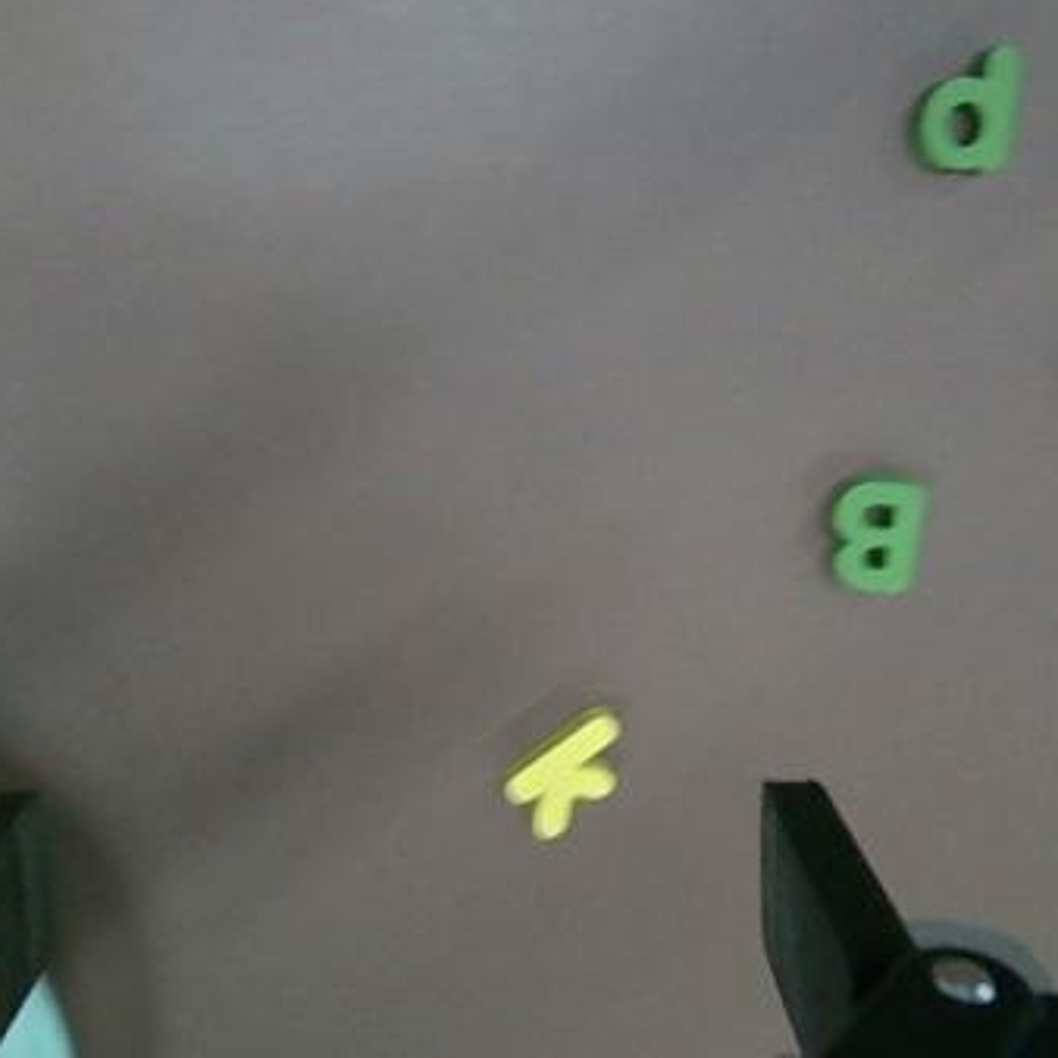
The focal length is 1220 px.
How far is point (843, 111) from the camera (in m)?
0.317
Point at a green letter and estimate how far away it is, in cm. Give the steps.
Pixel: (881, 511)
Endpoints: (878, 480), (878, 593)
Size in pixels = 593 - 480 = 113 px
True size ≈ 3.2 cm
Distance from the camera = focal length · true size / size in pixels = 1220 · 3.2 / 113 = 34.5 cm
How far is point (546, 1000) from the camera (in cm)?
34.6
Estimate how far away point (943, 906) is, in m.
0.361
